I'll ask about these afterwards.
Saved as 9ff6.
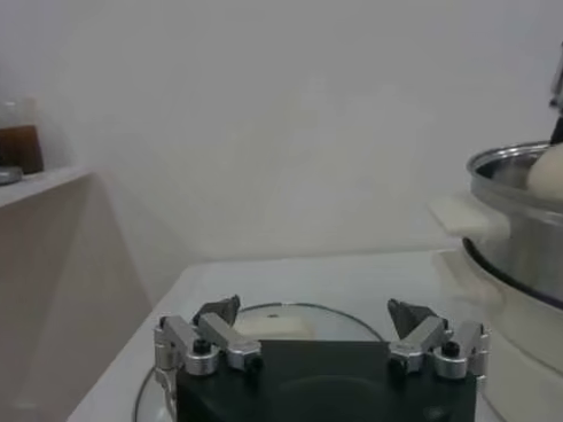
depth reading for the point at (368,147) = 0.645 metres
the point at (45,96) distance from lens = 0.690 metres
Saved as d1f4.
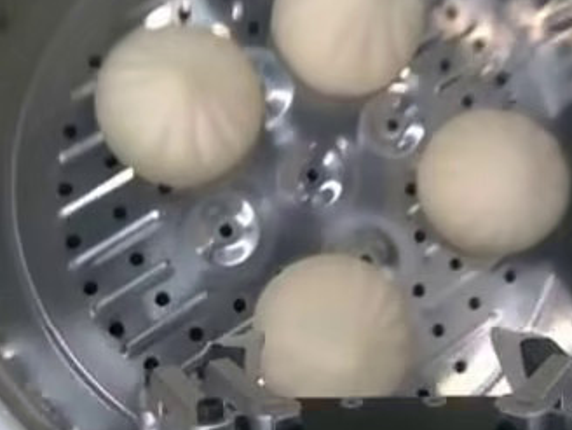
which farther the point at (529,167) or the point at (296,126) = the point at (296,126)
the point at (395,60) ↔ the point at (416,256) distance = 0.100 metres
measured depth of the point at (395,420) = 0.150 metres
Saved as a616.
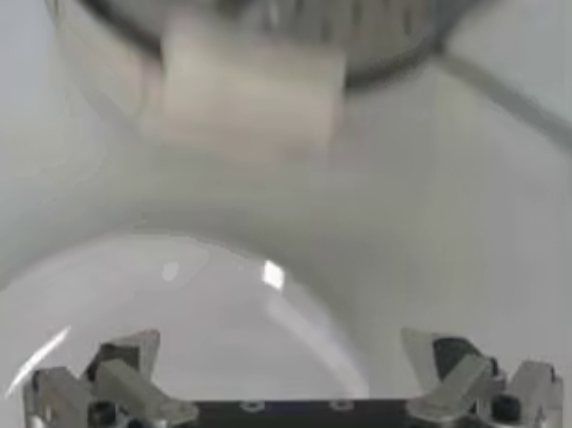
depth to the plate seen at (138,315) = 0.424 metres
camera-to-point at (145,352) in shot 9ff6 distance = 0.500 metres
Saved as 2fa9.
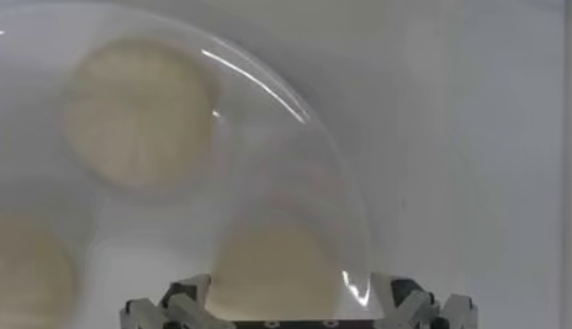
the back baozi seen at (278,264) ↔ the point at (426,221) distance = 0.115 metres
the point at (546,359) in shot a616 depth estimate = 0.507 metres
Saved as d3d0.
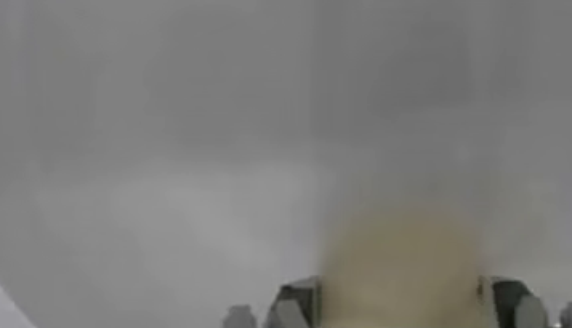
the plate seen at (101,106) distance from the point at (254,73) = 0.062 metres
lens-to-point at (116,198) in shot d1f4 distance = 0.292 metres
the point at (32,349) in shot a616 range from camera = 0.399 metres
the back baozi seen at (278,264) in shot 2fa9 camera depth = 0.268 metres
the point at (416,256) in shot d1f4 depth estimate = 0.296 metres
